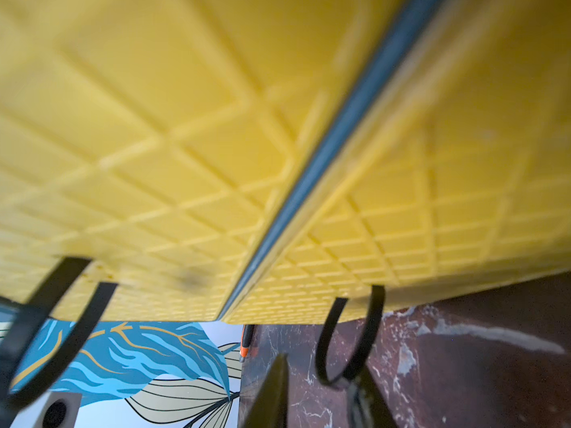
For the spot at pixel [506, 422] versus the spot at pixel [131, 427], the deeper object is the spot at pixel [131, 427].
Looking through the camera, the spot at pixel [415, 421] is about 107 millimeters away.
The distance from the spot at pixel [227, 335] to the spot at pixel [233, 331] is 15 millimeters.
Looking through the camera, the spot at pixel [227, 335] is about 624 millimeters away.
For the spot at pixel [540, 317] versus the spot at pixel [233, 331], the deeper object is the spot at pixel [233, 331].
